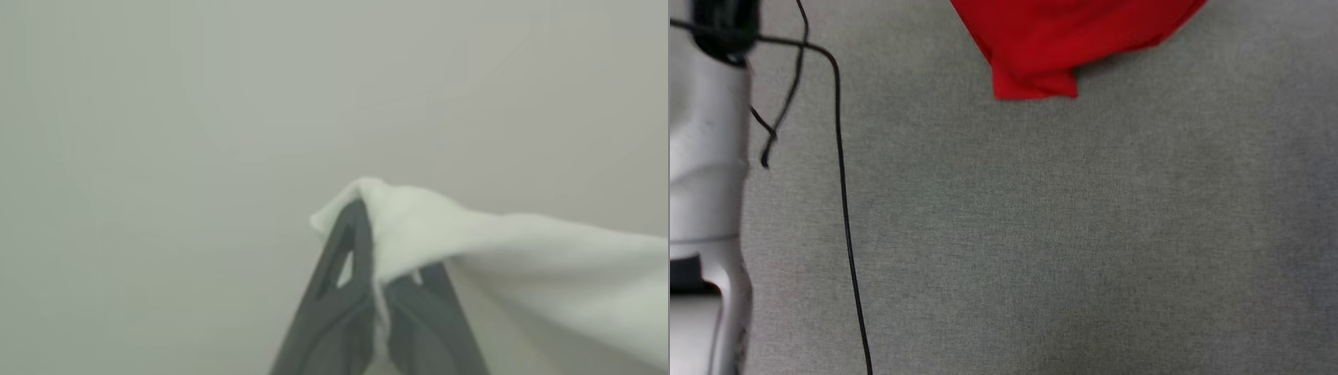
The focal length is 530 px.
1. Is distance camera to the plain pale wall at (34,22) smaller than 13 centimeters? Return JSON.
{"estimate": false}
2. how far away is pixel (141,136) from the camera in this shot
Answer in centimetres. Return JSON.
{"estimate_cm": 35.3}
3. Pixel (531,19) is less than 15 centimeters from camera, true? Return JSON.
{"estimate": false}
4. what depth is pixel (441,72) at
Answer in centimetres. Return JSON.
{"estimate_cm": 36.2}
